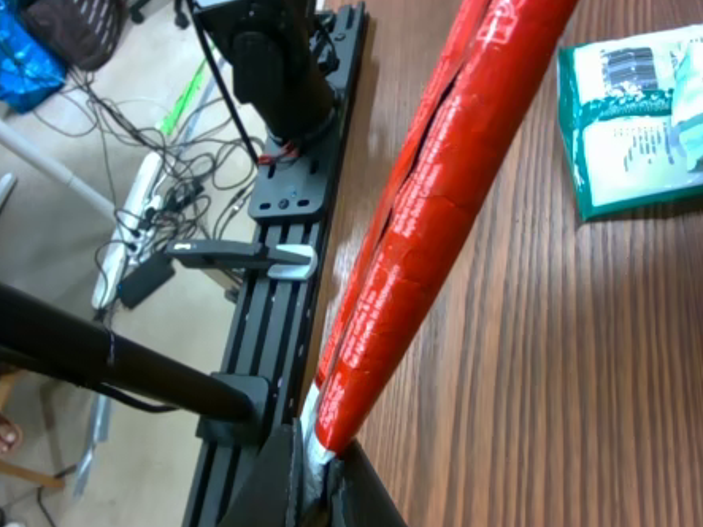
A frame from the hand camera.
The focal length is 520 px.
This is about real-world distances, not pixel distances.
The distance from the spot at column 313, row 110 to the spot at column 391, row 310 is 0.349 metres.
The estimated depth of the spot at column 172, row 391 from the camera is 0.291 metres.
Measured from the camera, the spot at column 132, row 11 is 2.486 metres away.
